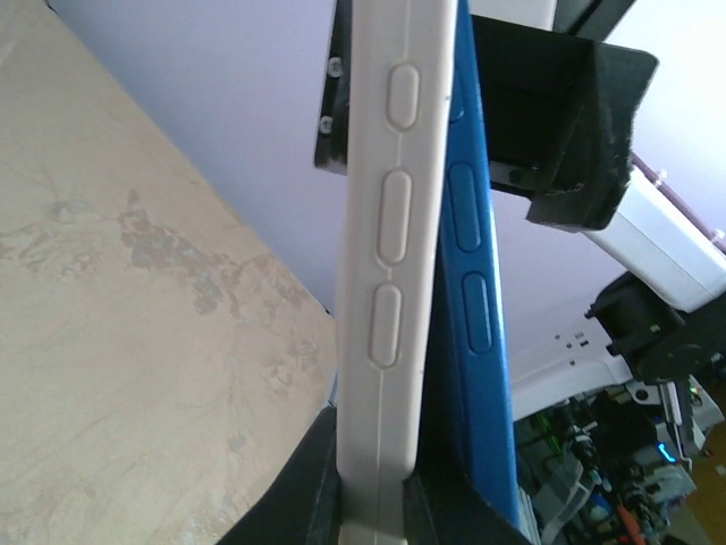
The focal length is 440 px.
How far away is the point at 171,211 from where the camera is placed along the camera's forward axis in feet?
1.837

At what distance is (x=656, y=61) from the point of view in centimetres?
14.8

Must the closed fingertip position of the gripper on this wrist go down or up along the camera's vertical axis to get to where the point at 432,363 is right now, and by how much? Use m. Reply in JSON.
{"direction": "up", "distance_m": 0.019}

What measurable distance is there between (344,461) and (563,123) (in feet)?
0.532

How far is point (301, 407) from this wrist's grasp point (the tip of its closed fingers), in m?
0.480

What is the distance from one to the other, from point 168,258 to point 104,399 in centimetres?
19.4

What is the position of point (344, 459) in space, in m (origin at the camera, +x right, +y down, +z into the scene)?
(-0.003, 0.027, 0.063)

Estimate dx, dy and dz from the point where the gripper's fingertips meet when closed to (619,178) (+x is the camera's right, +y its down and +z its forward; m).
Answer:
(0.064, -0.058, 0.018)

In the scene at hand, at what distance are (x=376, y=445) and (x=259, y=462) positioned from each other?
433 millimetres

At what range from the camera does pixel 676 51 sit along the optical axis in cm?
60.0

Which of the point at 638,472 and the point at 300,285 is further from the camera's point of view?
the point at 638,472

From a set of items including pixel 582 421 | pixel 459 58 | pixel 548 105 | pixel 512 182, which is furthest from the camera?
pixel 582 421

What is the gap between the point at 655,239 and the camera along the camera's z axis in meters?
0.333

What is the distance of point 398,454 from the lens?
0.062 meters

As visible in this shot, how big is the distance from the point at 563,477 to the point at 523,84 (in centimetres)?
195.6

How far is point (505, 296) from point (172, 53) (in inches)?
26.46

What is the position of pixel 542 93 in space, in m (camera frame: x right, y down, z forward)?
(0.069, -0.070, 0.170)

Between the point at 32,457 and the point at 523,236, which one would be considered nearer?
the point at 32,457

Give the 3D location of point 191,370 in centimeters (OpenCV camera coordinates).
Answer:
(-17.4, 9.7, 44.3)

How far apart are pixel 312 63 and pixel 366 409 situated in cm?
68.4

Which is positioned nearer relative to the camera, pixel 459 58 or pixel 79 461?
pixel 459 58

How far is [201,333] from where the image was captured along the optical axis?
48.3cm

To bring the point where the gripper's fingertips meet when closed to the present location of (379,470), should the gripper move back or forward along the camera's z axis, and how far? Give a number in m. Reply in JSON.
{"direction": "back", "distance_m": 0.032}

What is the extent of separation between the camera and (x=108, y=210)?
474 millimetres

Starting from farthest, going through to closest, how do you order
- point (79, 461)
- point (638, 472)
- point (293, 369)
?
point (638, 472) > point (293, 369) > point (79, 461)

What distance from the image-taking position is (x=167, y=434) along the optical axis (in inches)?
15.06

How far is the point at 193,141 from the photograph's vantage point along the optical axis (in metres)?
0.715
